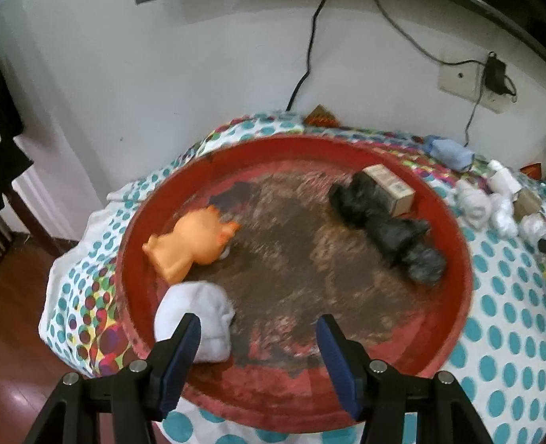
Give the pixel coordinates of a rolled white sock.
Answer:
[202,312]

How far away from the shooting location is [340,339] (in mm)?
88

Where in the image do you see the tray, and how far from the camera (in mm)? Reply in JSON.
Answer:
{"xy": [457, 232], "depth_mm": 182}

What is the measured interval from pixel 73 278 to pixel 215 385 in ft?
1.346

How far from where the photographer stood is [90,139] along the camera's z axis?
554 mm

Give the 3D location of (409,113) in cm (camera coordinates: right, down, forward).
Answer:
(26.6, -21.8, 39.2)

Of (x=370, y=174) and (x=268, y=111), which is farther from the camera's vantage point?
(x=268, y=111)

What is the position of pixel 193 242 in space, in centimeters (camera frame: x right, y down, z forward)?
(-6.4, 1.6, 19.1)

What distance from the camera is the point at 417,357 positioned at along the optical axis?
0.136m

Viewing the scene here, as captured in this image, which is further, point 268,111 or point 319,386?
point 268,111

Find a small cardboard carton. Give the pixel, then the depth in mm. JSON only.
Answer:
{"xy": [389, 184], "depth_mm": 245}

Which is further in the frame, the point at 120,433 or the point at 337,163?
the point at 337,163

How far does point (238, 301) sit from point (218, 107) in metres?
0.422

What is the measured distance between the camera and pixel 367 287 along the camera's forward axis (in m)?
0.191

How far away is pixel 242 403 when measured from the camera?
0.127 m

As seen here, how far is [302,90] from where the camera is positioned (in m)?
0.416

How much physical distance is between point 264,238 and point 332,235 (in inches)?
2.63

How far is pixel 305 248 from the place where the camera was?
22.6 centimetres

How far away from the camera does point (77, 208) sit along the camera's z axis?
2.643ft

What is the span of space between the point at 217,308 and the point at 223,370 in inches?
1.86

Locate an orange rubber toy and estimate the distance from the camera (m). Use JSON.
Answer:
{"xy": [190, 244], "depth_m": 0.190}
